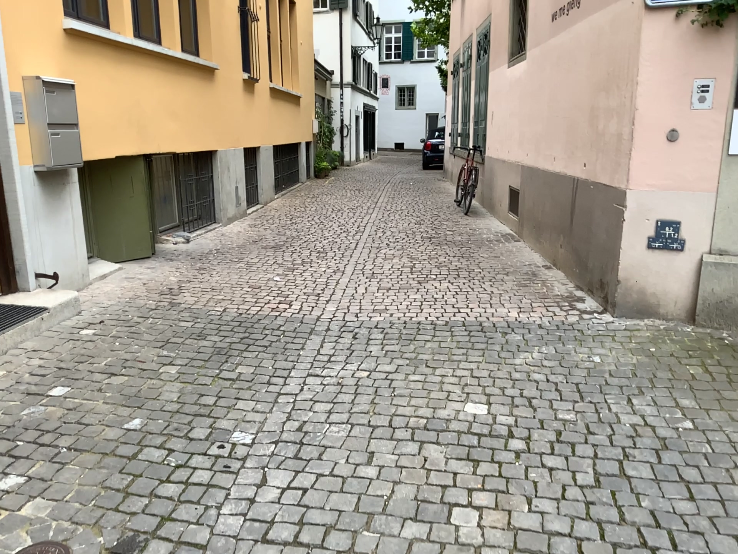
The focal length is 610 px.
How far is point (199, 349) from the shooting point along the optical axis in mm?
3898

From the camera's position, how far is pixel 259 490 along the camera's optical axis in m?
2.43

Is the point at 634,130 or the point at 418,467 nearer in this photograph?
the point at 418,467

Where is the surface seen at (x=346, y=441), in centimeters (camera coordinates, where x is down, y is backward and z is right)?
(75, -280, -8)

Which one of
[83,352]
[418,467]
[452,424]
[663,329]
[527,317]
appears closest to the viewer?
[418,467]

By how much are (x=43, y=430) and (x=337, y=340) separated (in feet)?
6.18

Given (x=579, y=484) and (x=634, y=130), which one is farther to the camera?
(x=634, y=130)

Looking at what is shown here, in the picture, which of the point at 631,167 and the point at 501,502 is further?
the point at 631,167

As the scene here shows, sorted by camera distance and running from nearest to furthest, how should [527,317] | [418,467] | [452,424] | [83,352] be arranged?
[418,467], [452,424], [83,352], [527,317]

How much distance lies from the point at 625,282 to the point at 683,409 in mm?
1504

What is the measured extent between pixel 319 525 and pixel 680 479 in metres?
1.44

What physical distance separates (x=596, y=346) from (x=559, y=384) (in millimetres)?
693

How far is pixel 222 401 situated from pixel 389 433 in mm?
924

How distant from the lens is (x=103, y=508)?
2275 millimetres

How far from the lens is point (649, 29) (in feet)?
13.0

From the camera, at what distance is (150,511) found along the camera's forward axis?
2.28 meters

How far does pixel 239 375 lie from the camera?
3533 mm

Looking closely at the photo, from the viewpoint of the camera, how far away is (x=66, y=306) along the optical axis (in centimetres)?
448

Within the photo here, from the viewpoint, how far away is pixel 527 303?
4809mm

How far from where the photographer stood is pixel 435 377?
3484 millimetres

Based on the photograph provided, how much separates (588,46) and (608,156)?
954mm

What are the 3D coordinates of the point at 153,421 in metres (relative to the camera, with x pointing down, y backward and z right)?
(0.69, -2.94, -1.01)

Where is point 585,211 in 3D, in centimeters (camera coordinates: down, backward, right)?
(-54, -492, 179)
